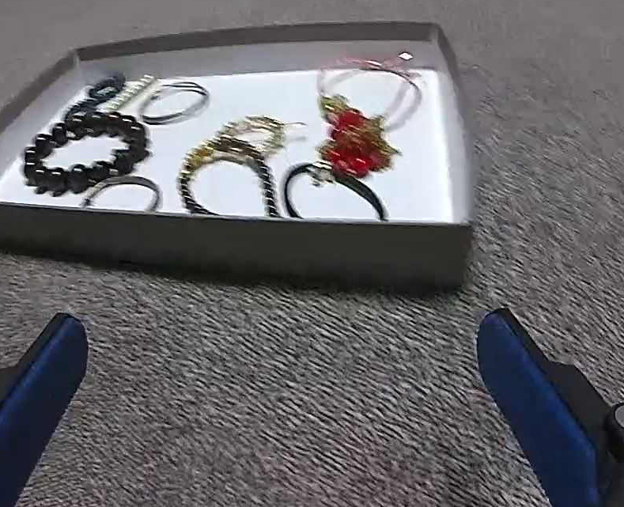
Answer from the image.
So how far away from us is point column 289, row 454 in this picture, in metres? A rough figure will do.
0.17 metres
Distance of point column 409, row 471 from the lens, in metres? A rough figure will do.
0.16 metres
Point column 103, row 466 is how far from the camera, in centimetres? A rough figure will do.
17 centimetres
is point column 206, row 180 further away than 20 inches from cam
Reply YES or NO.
NO
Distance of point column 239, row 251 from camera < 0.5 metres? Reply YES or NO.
YES
